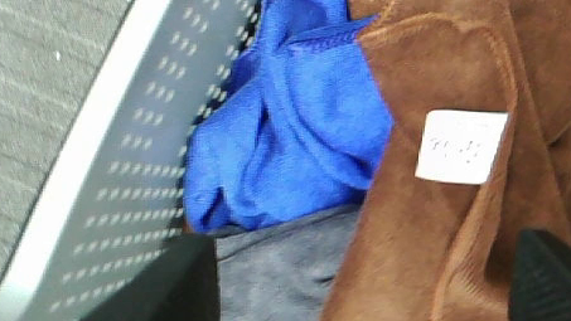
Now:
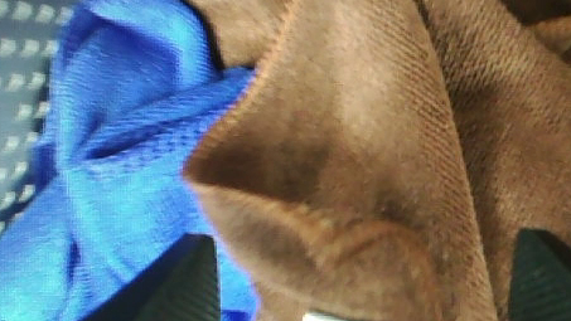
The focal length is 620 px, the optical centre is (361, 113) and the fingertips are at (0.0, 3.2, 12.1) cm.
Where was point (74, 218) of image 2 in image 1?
[272, 91]
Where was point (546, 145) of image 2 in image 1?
[562, 38]
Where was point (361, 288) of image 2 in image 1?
[466, 79]
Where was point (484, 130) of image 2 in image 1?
[526, 32]
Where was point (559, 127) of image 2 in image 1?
[570, 27]
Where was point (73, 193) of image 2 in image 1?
[276, 71]
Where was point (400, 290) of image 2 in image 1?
[489, 76]
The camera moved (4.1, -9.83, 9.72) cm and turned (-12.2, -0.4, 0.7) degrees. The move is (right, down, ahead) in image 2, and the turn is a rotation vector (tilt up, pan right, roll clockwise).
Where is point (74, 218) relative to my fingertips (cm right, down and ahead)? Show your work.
Same point in image 1: (272, 91)
Lens distortion: small
With the camera's turn undone = (272, 91) rotated by (12.2, 0.4, -0.7) degrees = (273, -43)
Disparity in y = -43 - 218 = -261 px
Pixels from centre = -43 - 113 = -156 px
Depth = (focal length * move down - pixels from centre * move ahead) / disparity = (620 * (-9.83) - (-156) * 9.72) / (-261) = (-6094.6 - (-1516.32)) / (-261) = -4578.28 / (-261) = 17.5 cm
Right of the camera = (x - centre x) * depth / focal length = (74 - 361) * 17.5 / 620 = -8.1 cm
Down from the camera = (y - centre y) * depth / focal length = (218 - 113) * 17.5 / 620 = 3.0 cm
From the fingertips = (right, down, depth) - fingertips = (-8.1, 3.0, 17.5) - (0.0, 3.2, 12.1) = (-8.1, -0.2, 5.4) cm
If I closed now, would that point be between the fingertips? no
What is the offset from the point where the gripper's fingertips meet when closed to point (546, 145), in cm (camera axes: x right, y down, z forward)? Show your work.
Same point in image 1: (562, 38)
Lens distortion: small
With the camera's turn undone = (562, 38) rotated by (12.2, 0.4, -0.7) degrees = (575, -105)
Disparity in y = -105 - 145 = -250 px
Pixels from centre = -105 - 113 = -218 px
Depth = (focal length * move down - pixels from centre * move ahead) / disparity = (620 * (-9.83) - (-218) * 9.72) / (-250) = (-6094.6 - (-2118.96)) / (-250) = -3975.64 / (-250) = 15.9 cm
Right of the camera = (x - centre x) * depth / focal length = (546 - 361) * 15.9 / 620 = 4.7 cm
Down from the camera = (y - centre y) * depth / focal length = (145 - 113) * 15.9 / 620 = 0.8 cm
From the fingertips = (right, down, depth) - fingertips = (4.7, 0.8, 15.9) - (0.0, 3.2, 12.1) = (4.7, -2.4, 3.8) cm
If I closed now, would that point be between the fingertips? no
